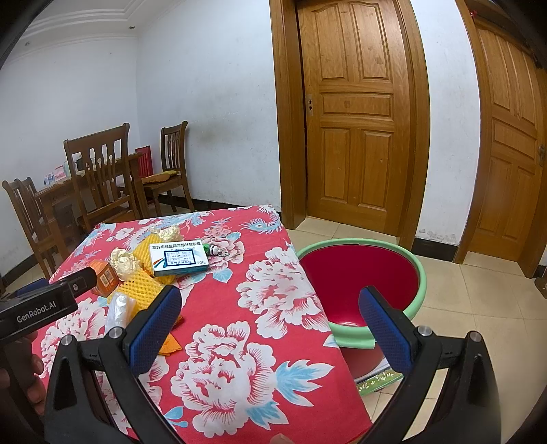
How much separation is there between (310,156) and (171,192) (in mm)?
1560

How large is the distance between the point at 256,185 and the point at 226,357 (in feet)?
5.03

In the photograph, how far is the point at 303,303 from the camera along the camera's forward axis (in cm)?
25.5

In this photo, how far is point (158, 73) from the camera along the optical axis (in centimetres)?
161.9

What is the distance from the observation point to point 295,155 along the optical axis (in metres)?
1.47

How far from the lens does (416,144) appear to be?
3.050 feet

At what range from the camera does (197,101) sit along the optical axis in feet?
5.10

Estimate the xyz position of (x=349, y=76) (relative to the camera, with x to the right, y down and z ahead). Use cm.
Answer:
(54.8, -106.2, 113.6)

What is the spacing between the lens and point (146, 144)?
214.7cm

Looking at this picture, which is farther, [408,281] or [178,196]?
[178,196]

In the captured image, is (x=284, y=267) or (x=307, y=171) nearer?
(x=284, y=267)

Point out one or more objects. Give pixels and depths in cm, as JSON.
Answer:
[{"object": "medicine box", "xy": [179, 260], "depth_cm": 29.5}]

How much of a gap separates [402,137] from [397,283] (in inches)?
47.65

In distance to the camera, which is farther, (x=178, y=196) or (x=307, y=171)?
(x=178, y=196)

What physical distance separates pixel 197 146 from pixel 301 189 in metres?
1.03

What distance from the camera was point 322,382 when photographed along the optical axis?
0.15m

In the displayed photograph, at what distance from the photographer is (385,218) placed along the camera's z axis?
4.671 ft

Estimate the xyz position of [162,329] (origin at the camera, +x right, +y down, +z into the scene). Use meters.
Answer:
(-0.051, 0.048, 0.080)
